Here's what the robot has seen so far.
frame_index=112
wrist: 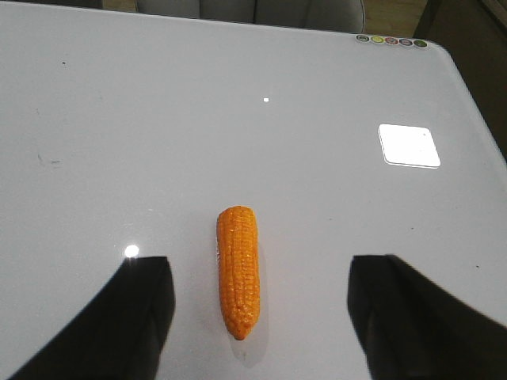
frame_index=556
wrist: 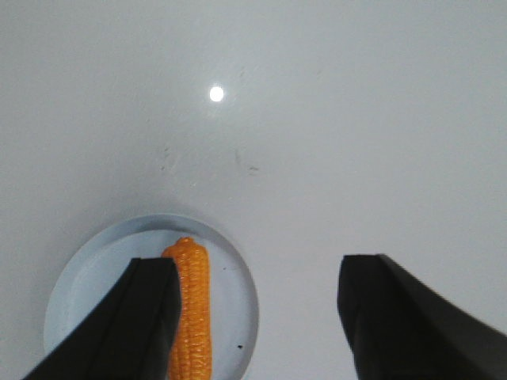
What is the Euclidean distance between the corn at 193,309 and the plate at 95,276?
Somewhere around 101 mm.
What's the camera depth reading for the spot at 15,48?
Roughly 404 mm.
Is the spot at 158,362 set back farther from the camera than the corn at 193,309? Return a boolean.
false
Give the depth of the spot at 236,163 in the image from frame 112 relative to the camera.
Around 521 mm.
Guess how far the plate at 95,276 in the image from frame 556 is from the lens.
Around 354 mm.
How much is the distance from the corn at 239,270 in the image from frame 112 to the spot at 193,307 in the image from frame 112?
I'd say 62 mm.
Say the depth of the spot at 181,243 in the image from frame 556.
Depth: 342 mm.
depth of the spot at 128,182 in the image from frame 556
384 mm from the camera.
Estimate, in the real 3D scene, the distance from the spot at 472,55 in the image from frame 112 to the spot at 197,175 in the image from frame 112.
About 1199 mm, straight-line.
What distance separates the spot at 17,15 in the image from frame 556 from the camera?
Looks like 413 mm.
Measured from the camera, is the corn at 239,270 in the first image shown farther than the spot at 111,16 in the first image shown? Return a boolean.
false
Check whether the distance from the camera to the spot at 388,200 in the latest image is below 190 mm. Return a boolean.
false
